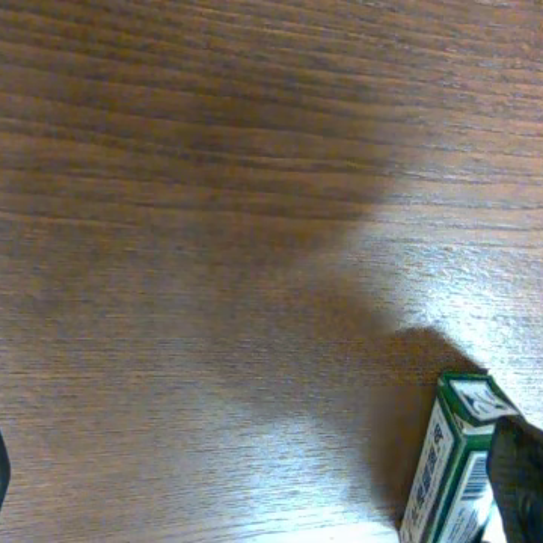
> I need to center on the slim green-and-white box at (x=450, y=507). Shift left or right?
The side of the gripper that the slim green-and-white box at (x=450, y=507) is on is the right.
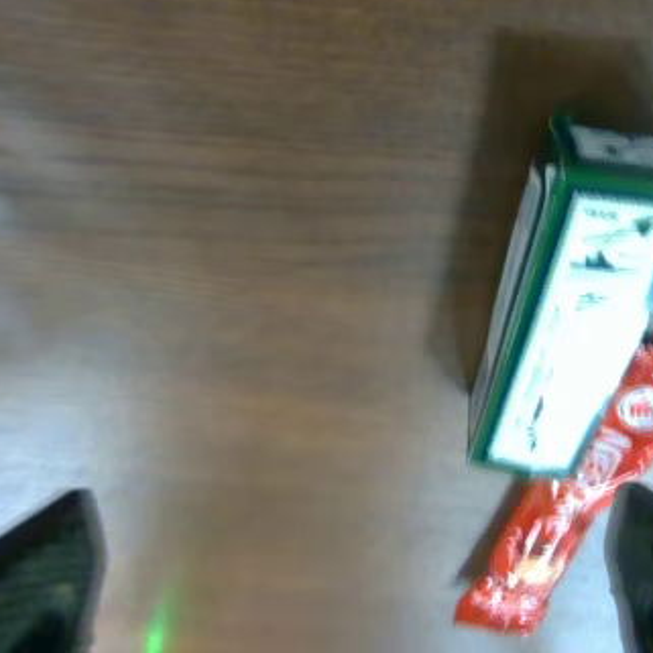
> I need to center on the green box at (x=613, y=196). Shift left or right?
The side of the gripper that the green box at (x=613, y=196) is on is the right.
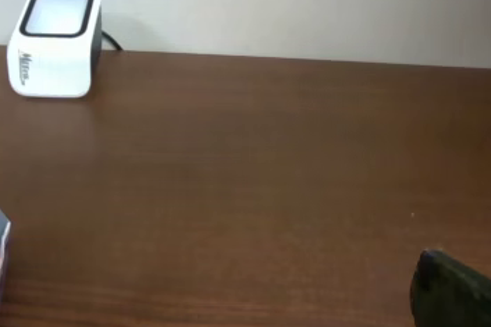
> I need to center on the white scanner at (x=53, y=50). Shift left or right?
The side of the gripper that the white scanner at (x=53, y=50) is on is the left.
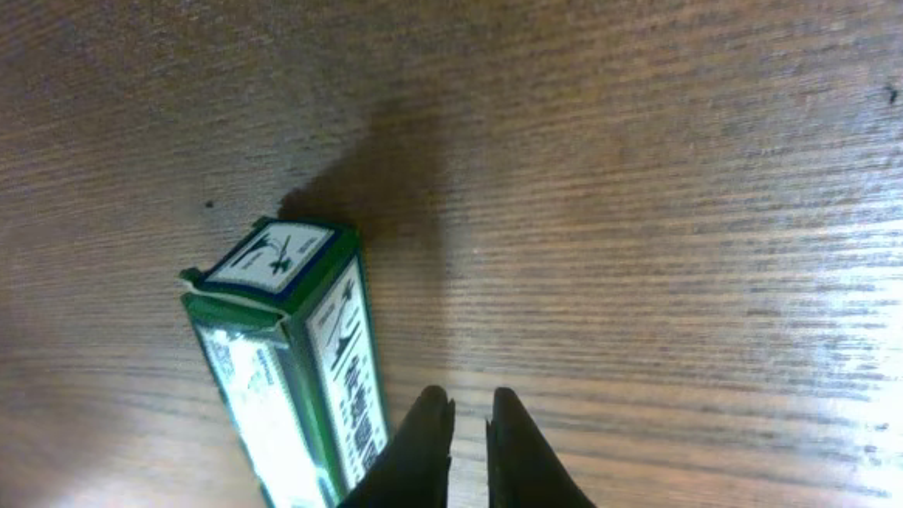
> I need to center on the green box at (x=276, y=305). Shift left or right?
The side of the gripper that the green box at (x=276, y=305) is on is the left.
